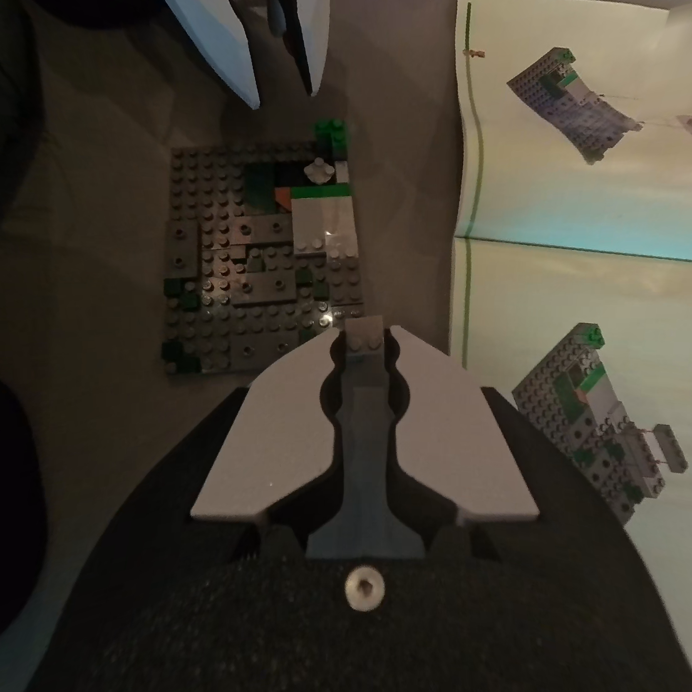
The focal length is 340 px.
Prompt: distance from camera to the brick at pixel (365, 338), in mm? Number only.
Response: 140

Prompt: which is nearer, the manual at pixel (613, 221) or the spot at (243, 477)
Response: spot at (243, 477)

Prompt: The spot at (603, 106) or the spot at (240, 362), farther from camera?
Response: spot at (603, 106)

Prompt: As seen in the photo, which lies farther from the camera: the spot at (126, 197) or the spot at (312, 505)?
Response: spot at (126, 197)

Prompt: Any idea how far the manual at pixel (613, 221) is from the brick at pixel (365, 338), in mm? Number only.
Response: 145

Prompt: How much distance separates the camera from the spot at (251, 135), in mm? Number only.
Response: 201

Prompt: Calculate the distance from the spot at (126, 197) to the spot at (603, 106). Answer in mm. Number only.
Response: 279

